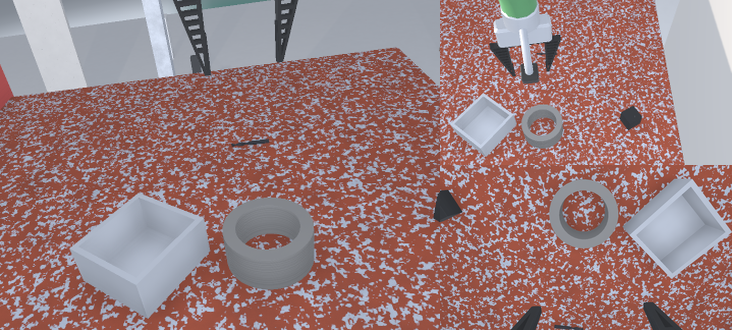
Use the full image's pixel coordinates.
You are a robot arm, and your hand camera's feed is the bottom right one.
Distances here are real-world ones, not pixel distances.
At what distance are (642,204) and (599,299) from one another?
212 mm

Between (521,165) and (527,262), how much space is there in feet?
0.575

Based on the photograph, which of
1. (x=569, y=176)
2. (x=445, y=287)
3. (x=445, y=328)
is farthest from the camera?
(x=445, y=328)

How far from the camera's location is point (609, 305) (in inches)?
16.04

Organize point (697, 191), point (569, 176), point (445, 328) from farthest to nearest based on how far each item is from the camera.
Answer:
point (445, 328) → point (569, 176) → point (697, 191)

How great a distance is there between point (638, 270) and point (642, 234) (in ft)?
0.246

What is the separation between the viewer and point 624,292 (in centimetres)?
39.7

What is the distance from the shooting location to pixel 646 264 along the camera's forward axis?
375 mm

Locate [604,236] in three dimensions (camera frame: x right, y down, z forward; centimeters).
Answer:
(3.0, -1.7, 30.4)

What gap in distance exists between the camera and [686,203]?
0.332 metres

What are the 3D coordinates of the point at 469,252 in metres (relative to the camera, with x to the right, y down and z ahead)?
(-0.222, 0.009, 0.360)

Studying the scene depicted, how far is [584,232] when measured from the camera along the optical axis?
34.3cm

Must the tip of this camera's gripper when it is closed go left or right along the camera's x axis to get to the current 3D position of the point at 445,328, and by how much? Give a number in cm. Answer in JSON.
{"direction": "left", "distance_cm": 31.9}

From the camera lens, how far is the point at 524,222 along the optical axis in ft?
1.122

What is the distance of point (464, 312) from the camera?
40.8 cm

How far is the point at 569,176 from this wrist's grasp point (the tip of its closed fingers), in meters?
0.251

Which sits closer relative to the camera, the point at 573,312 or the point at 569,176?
the point at 569,176

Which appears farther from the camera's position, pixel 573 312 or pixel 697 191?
pixel 573 312

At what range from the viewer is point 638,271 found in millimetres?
380

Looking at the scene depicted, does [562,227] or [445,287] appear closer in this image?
[562,227]

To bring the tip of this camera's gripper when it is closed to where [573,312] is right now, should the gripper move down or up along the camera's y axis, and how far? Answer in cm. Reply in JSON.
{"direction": "down", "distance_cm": 10.3}

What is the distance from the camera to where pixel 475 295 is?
39.4 centimetres

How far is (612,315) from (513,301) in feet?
0.705

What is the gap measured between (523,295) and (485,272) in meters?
0.086

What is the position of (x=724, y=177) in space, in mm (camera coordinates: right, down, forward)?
(235, -118, 321)

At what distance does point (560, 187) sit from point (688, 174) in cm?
21.6

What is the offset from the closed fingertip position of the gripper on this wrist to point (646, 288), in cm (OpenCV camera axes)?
(12.1, 4.6, 27.0)
